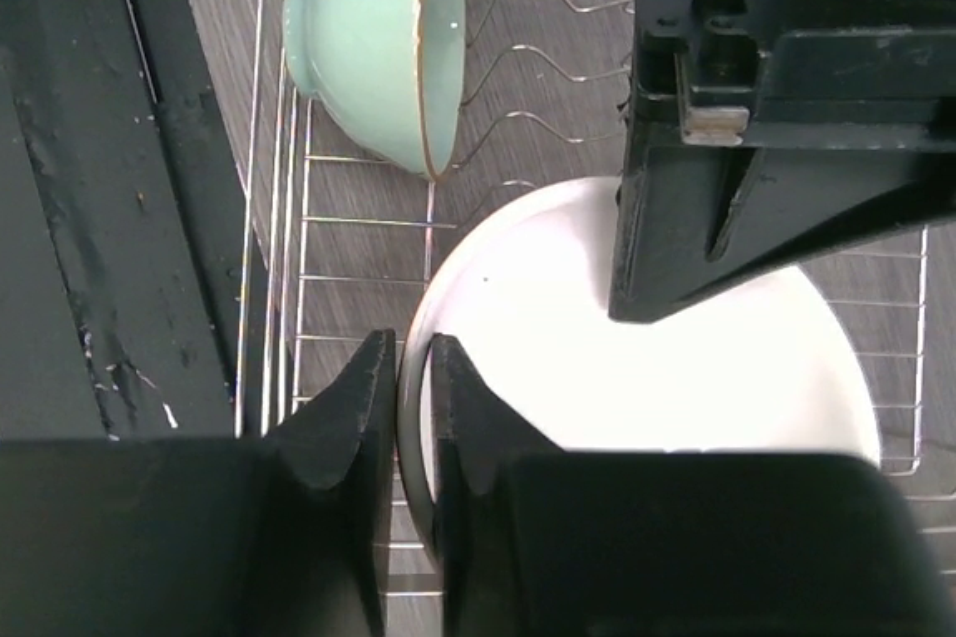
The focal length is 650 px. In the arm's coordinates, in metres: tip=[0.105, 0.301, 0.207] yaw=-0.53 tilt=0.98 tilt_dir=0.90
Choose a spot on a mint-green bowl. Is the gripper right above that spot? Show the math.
Mint-green bowl: pixel (374, 17)
Spot straight below the gripper: (414, 345)
Offset right in the picture: about -0.003 m
Offset up in the picture: about 0.108 m
Picture right, in the arm's axes = (cos(yaw), sin(yaw)) = (cos(-0.53), sin(-0.53)) = (0.863, -0.506)
Picture up, in the arm's axes = (-sin(yaw), cos(yaw)) = (0.506, 0.863)
Move = offset right * picture right + offset up * picture up = -0.003 * (0.863, -0.506) + 0.108 * (0.506, 0.863) = (0.052, 0.095) m
Target = tip + move = (0.105, 0.301) + (0.052, 0.095) = (0.157, 0.396) m
Length of the move = sqrt(0.052^2 + 0.095^2) = 0.108 m
Lined up (within 0.02 m)? 0.108 >= 0.02, so no
